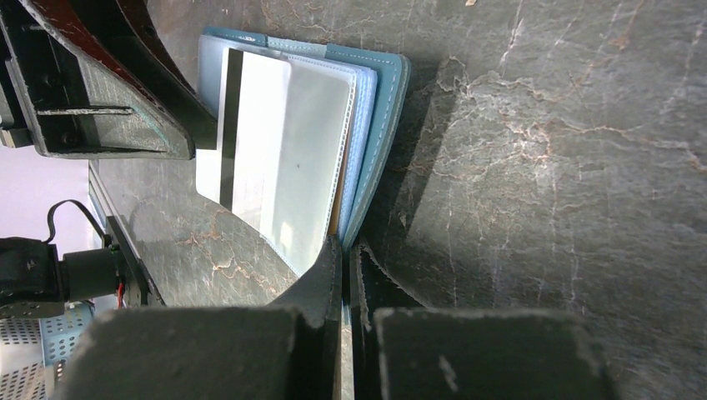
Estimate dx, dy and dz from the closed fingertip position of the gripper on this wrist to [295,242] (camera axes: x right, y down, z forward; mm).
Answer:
(-23, 2, 11)

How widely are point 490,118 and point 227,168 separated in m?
0.141

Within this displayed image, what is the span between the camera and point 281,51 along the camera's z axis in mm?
161

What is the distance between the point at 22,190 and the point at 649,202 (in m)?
0.857

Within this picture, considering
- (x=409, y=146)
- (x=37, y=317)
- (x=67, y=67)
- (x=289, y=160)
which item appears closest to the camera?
(x=409, y=146)

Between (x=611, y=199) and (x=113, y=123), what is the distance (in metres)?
0.214

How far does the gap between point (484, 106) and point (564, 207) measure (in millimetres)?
37

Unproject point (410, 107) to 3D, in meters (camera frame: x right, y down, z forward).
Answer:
(0.021, -0.034, 0.130)

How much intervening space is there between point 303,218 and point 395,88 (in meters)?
0.068

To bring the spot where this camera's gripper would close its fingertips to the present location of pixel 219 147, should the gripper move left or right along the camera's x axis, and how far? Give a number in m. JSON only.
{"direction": "left", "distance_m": 0.071}

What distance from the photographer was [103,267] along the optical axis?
0.451 meters

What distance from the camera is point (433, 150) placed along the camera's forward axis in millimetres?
124

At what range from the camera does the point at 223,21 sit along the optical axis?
233mm

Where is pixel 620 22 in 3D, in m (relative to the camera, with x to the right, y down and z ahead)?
(0.064, -0.042, 0.084)

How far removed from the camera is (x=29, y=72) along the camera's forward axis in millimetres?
171

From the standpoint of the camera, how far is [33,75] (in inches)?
6.80

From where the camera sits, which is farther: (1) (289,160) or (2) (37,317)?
(2) (37,317)

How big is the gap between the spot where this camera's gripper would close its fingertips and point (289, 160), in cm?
4.3

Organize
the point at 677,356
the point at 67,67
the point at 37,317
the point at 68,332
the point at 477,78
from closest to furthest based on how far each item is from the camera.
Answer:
the point at 677,356
the point at 477,78
the point at 67,67
the point at 37,317
the point at 68,332

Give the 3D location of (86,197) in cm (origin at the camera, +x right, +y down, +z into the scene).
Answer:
(-52.7, -0.7, 70.9)

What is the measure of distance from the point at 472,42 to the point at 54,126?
0.203m

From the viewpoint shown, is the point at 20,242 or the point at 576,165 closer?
the point at 576,165

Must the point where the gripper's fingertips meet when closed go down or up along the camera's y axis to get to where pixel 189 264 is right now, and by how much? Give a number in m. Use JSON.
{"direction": "down", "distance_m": 0.038}

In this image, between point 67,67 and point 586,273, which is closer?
point 586,273

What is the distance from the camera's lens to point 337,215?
136 mm

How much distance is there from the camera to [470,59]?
11.2cm

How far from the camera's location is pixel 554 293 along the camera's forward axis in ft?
0.325
